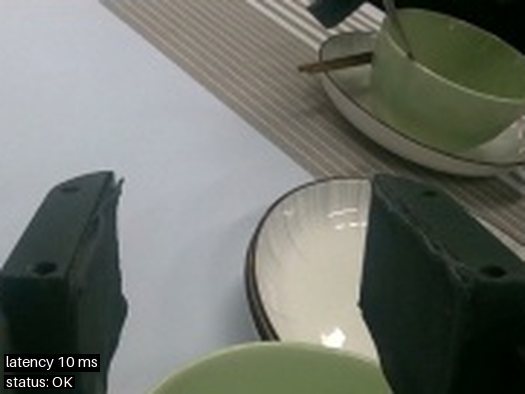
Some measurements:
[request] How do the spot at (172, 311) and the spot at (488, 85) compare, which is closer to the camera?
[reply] the spot at (172, 311)
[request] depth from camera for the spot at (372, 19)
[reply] Around 68 cm.
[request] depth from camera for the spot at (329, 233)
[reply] It's 34 cm away.
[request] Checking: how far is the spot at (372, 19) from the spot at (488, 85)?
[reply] roughly 21 cm
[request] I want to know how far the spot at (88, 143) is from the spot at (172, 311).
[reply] I'd say 13 cm.
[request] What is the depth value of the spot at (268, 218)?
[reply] It's roughly 30 cm from the lens.
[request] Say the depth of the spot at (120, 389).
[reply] About 25 cm.
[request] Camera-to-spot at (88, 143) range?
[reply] It's about 37 cm away.
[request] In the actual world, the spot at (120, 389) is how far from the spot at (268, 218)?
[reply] roughly 11 cm
